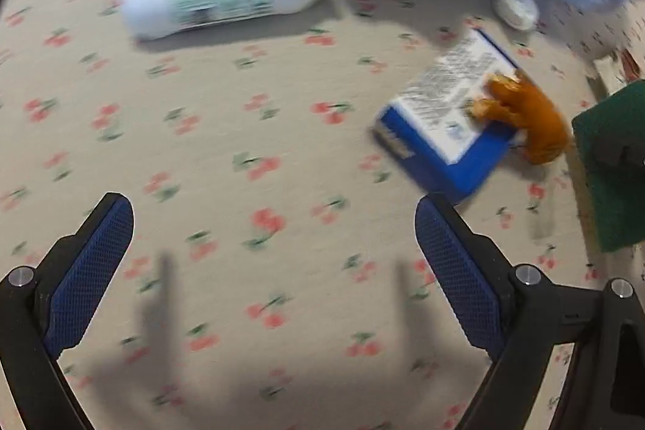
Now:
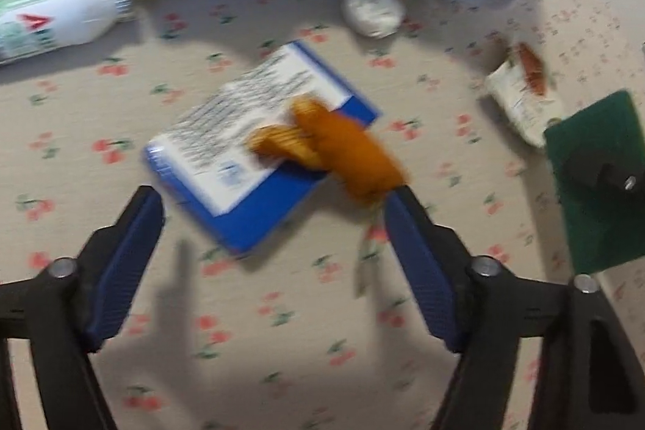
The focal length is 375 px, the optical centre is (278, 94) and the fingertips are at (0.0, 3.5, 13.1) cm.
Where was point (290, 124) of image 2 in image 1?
[489, 94]
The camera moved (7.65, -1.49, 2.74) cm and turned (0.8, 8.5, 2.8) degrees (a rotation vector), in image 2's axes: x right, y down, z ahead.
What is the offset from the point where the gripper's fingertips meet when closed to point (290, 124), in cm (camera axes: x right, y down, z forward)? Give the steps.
In image 1: (489, 94)
Lens distortion: too large to triangulate
Estimated depth: about 15.7 cm
Right of the camera = (x - centre x) * depth / focal length = (290 - 278) * 15.7 / 375 = 0.5 cm
Down from the camera = (y - centre y) * depth / focal length = (124 - 94) * 15.7 / 375 = 1.3 cm
From the fingertips = (right, down, depth) - fingertips = (0.5, 1.3, 15.7) - (0.0, 3.5, 13.1) = (0.5, -2.2, 2.6) cm
Between the fingers? no
